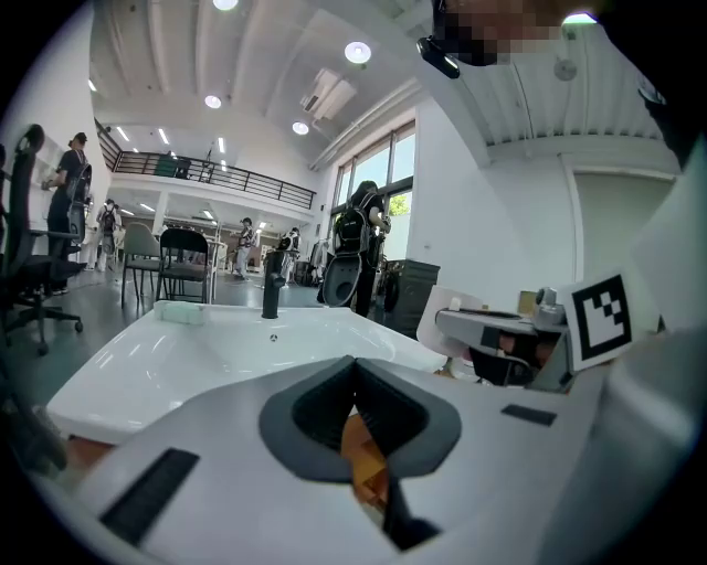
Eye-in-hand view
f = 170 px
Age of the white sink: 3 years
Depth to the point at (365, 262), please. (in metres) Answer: Around 1.38 m.
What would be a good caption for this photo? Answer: A gripper faces a white sink in a large, bright room where several people are standing.
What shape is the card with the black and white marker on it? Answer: The marker card is roughly square.
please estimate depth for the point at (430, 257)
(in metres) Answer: The camera is 2.41 m from the point at (430, 257).
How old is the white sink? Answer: The white sink is 3 years old.
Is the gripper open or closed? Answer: The gripper looks closed, with the tips of its two black jaws meeting.
